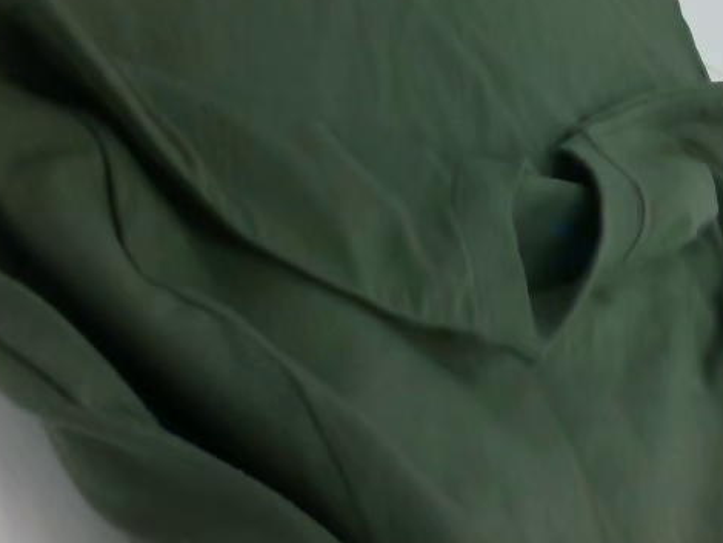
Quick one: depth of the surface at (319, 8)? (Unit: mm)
330 mm from the camera.
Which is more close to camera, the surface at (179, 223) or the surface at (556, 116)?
The closer one is the surface at (179, 223).
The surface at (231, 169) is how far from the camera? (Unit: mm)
I'd say 264 mm.
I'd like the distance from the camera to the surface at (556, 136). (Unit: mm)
405 mm or so.
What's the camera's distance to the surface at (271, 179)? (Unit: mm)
Roughly 273 mm.
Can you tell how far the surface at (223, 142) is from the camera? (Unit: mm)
The camera is 266 mm from the surface at (223, 142).
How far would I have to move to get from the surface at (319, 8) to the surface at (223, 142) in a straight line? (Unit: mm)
88 mm
